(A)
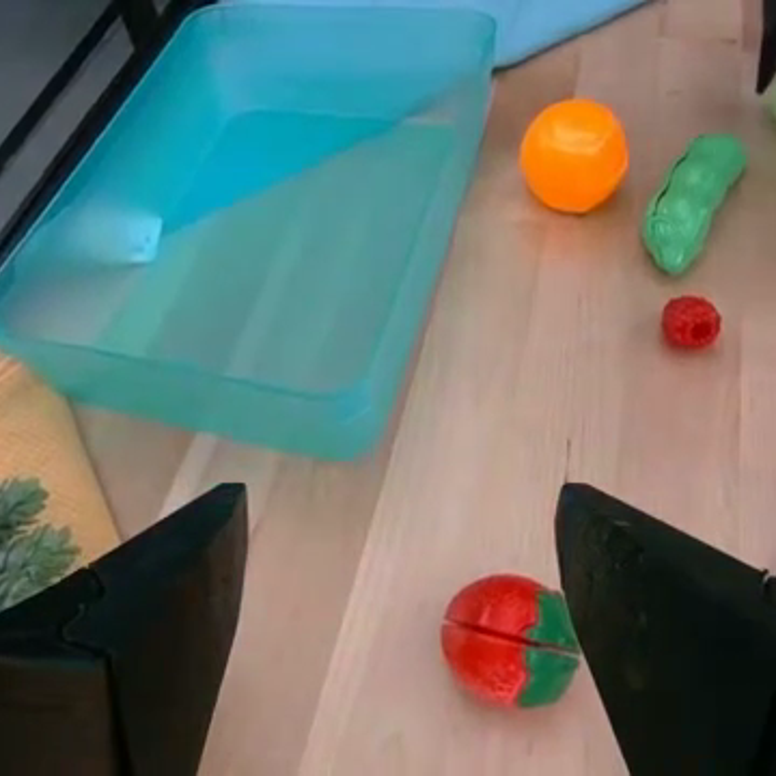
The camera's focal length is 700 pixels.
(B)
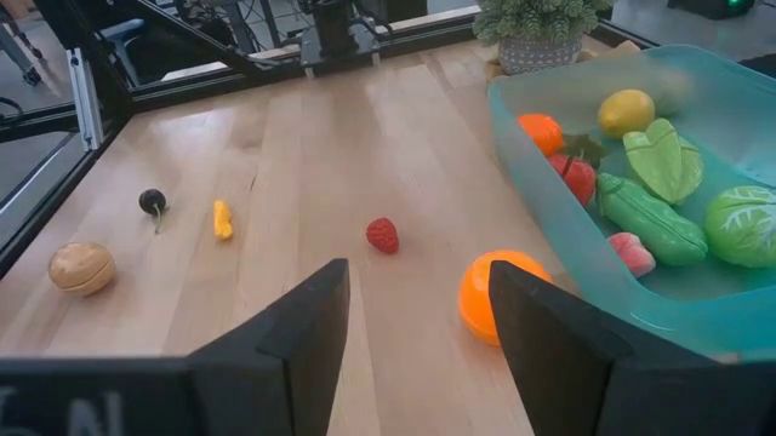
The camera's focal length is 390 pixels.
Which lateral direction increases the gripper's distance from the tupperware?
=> Left
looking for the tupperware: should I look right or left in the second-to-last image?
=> Left
